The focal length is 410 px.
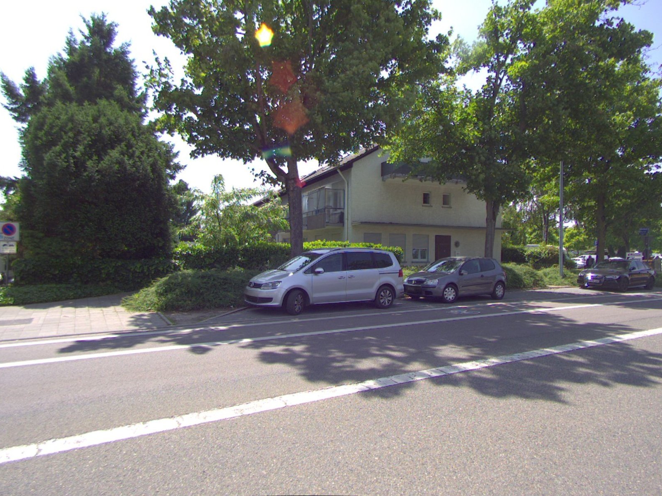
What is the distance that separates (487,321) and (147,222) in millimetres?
11455

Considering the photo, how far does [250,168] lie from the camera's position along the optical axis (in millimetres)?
14669

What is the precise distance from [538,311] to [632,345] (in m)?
3.95

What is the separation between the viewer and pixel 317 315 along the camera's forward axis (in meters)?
10.0

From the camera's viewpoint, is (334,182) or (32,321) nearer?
(32,321)

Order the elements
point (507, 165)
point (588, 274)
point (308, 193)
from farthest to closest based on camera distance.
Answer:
1. point (308, 193)
2. point (588, 274)
3. point (507, 165)

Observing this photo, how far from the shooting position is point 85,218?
13.2 metres

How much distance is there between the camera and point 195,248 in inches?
612

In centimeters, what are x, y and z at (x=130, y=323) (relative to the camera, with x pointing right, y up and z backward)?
(-433, -156, -857)

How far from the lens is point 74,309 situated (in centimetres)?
978

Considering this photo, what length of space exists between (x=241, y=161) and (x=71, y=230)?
6058mm

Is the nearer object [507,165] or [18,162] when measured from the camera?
[18,162]

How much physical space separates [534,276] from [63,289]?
1964 cm

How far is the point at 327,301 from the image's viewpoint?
40.5 ft

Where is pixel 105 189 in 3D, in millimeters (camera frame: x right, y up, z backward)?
(-7451, 1858, -13156)

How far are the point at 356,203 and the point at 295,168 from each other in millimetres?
11317

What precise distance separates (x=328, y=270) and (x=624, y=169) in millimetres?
19783

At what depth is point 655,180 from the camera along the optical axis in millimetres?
23909

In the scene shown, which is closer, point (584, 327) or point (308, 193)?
point (584, 327)

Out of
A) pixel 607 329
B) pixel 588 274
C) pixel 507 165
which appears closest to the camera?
pixel 607 329

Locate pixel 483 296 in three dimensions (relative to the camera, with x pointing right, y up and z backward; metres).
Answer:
(5.39, -1.66, -14.75)

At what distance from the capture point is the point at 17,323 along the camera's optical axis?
8103 millimetres

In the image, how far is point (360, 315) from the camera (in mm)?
9943
